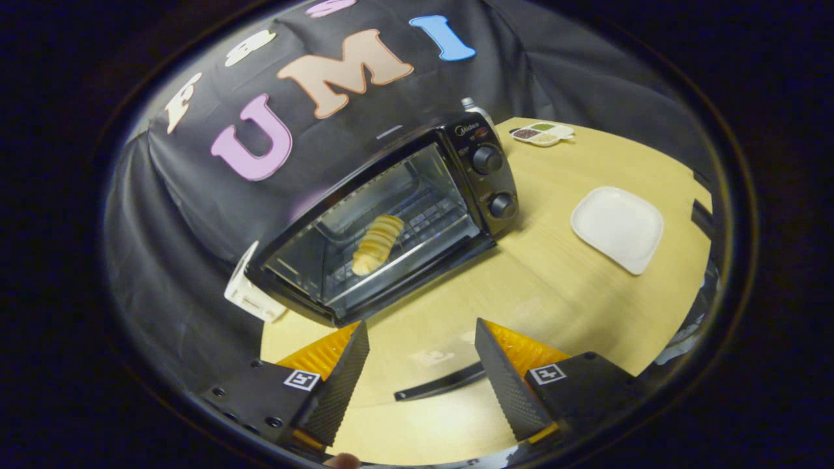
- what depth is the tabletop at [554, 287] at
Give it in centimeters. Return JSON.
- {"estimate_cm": 21.5}
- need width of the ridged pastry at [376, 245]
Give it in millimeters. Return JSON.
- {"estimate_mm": 41}
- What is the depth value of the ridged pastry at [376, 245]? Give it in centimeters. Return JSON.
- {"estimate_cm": 25.7}
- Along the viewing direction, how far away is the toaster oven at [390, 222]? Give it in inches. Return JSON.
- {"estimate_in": 11.2}
